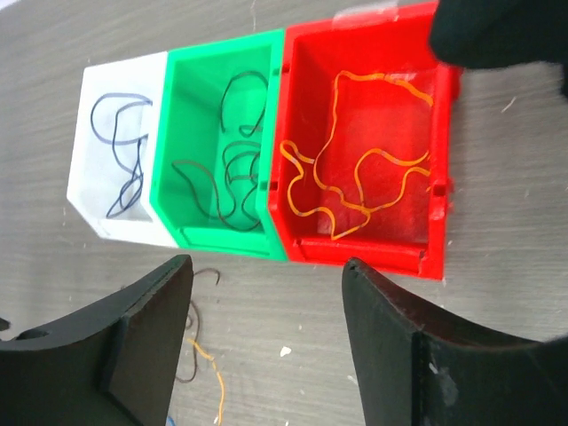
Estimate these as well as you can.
Sorting the image centre and the red plastic bin near (393, 115) by x descending, which comes first, the object or the centre?
A. the object
B. the centre

A

Is the white bin near (134, 75) closer to the image's right edge than to its left edge?
A. no
B. yes

A

